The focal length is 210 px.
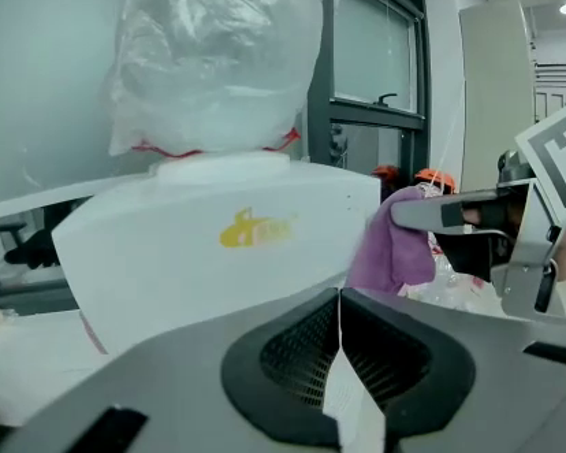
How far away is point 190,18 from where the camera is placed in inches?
4.58

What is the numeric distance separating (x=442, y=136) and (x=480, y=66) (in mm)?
523

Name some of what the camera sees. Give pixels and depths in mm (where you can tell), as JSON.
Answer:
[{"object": "water dispenser", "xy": [171, 279]}, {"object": "plastic-wrapped bottle", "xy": [218, 19], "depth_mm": 122}]

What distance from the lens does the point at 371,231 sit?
20.8 centimetres

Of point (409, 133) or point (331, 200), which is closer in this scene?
point (331, 200)

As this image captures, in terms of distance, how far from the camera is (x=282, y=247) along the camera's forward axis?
17.7 cm

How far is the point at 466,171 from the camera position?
3.030 ft

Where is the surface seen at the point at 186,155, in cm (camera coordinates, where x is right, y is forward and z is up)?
(-10.8, 21.8, 7.4)

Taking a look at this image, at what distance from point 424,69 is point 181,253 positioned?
1632 millimetres

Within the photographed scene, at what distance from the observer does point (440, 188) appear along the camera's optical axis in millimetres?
989

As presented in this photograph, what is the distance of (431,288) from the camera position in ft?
2.419

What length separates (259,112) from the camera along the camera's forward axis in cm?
19.1

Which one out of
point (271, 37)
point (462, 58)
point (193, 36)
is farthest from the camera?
point (462, 58)

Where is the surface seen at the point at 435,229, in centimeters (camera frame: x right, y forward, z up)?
(12.4, 14.2, -0.7)

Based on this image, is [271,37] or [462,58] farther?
[462,58]

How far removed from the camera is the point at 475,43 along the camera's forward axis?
0.578 metres

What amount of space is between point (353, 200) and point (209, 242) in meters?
0.136

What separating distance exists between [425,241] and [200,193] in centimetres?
19.7
